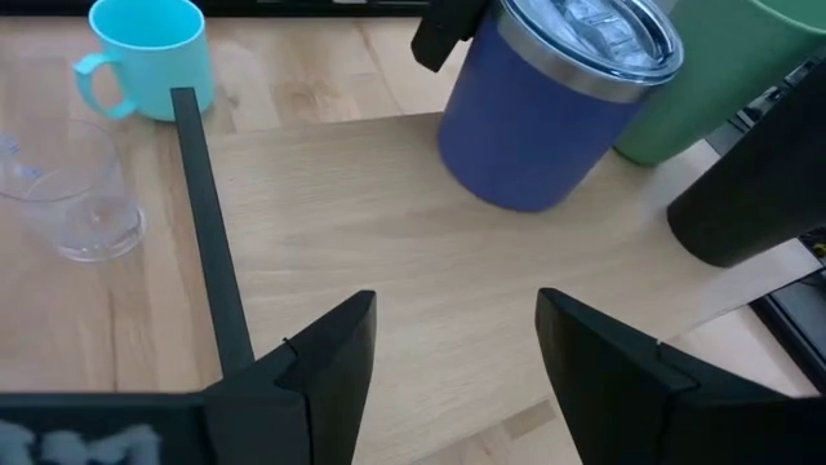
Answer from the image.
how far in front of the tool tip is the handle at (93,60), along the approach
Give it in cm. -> 26.6 cm.
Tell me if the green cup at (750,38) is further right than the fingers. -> Yes.
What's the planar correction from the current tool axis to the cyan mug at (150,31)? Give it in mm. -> 257 mm to the left and 97 mm up.
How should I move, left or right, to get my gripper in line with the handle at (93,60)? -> Left.
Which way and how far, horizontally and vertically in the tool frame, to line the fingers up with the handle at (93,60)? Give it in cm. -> 27.1 cm to the left and 7.0 cm up.
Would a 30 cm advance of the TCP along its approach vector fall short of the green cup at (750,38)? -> No.
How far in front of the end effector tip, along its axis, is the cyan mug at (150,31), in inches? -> 13.0 in.
